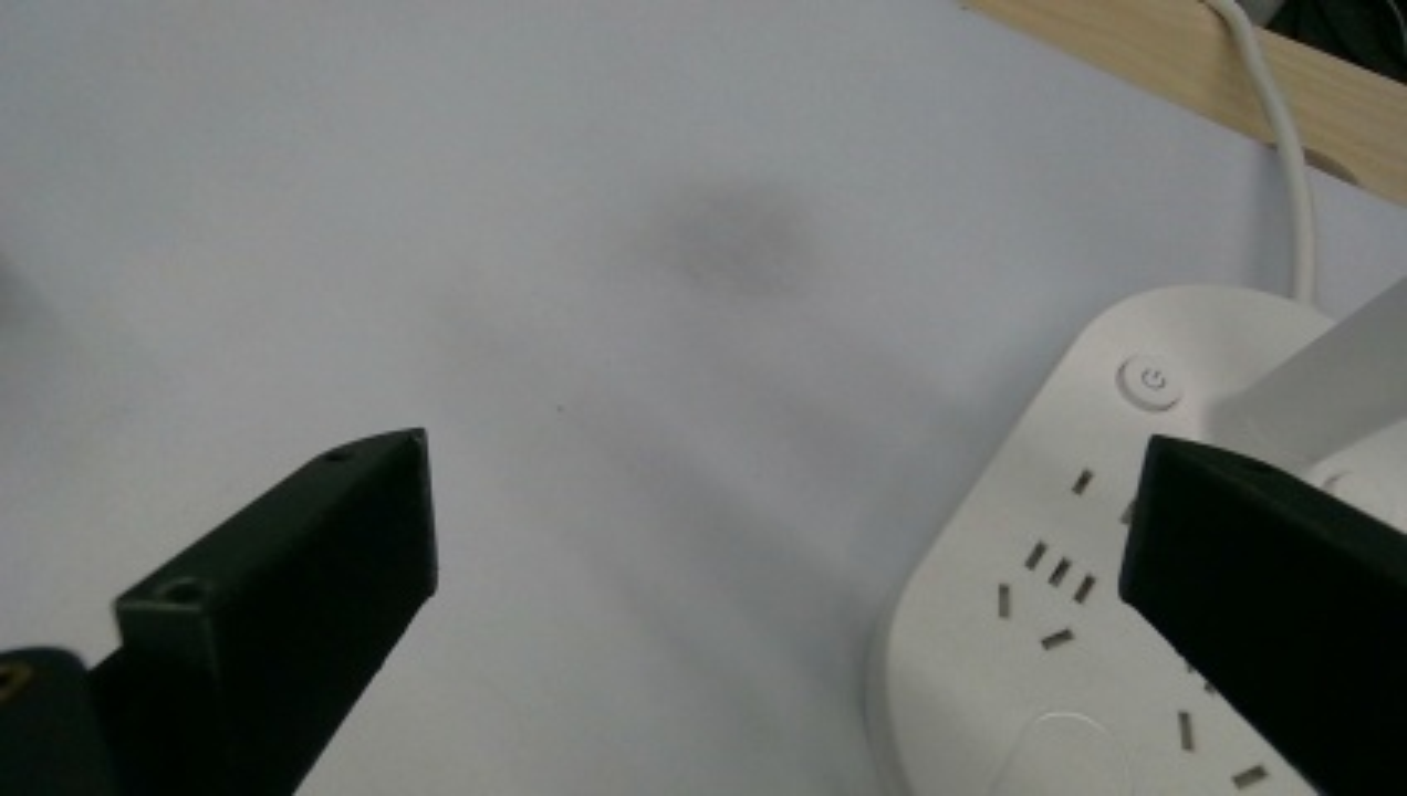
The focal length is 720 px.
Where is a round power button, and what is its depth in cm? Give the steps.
Location: (1149, 386)
Opposite edges: (1127, 362), (1172, 406)
Span in pixels = sqrt((1172 - 1127)^2 + (406 - 362)^2) = 63 px
Real span: about 1.6 cm
Distance from the camera = focal length * real span / span in pixels = 720 * 1.6 / 63 = 18.3 cm
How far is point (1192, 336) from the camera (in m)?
0.199
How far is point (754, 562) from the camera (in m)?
0.205
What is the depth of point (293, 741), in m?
0.065
